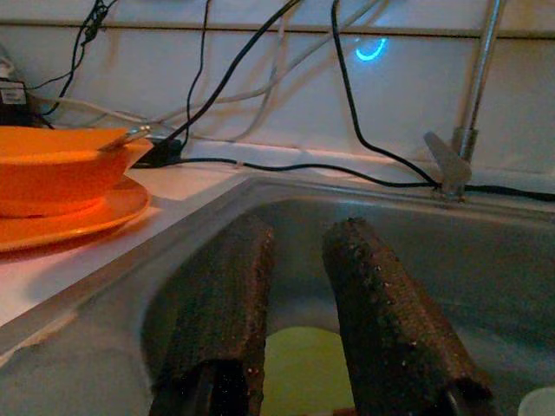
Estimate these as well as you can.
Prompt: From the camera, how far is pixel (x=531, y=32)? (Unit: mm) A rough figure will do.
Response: 400 millimeters.

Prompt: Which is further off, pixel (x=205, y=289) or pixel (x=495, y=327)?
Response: Pixel (x=495, y=327).

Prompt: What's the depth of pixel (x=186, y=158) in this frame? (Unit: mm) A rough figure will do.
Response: 546 millimeters.

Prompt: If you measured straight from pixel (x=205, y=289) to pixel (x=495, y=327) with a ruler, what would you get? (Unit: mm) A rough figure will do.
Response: 466 millimeters.

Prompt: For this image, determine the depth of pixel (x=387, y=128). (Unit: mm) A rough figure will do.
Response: 474 millimeters.

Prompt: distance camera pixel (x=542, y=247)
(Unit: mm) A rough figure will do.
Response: 384 millimeters.

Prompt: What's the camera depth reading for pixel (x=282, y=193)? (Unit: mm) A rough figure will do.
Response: 427 millimeters.

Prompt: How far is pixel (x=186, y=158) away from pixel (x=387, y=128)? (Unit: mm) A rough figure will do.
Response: 305 millimeters.

